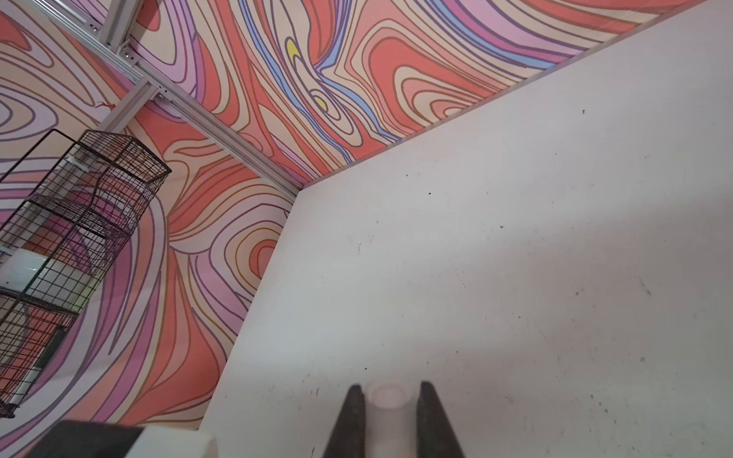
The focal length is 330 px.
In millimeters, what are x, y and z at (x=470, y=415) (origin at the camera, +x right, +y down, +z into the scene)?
(93, 155, 300)

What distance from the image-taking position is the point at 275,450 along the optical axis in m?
0.457

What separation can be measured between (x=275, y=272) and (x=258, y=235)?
0.143m

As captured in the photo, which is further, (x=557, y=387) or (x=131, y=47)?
(x=131, y=47)

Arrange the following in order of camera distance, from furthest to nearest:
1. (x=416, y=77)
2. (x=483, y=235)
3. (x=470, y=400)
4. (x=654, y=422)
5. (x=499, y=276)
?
(x=416, y=77) > (x=483, y=235) > (x=499, y=276) > (x=470, y=400) > (x=654, y=422)

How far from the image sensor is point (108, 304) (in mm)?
625

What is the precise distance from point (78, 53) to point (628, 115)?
89.2cm

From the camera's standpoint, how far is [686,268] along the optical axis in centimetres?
23.6

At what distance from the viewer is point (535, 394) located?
271 mm

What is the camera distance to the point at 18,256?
0.461m

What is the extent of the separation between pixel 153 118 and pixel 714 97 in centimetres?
87.7

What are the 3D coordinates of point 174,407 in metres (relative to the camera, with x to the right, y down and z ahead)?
(-0.357, 0.312, 0.668)

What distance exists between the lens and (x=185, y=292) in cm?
70.7

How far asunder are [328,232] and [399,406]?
57.1 cm

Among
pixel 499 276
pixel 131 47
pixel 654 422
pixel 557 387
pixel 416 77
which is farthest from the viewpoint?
pixel 131 47

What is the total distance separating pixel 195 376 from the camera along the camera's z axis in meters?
0.697

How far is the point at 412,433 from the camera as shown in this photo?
7.6 centimetres

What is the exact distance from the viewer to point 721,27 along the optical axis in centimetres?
29.9

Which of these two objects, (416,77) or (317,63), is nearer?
(416,77)

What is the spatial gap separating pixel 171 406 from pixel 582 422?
694mm

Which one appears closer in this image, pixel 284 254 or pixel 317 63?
pixel 317 63

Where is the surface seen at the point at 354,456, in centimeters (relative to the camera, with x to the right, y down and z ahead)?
(-0.2, 4.3, 7.0)

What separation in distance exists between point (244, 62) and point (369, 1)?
0.285 metres
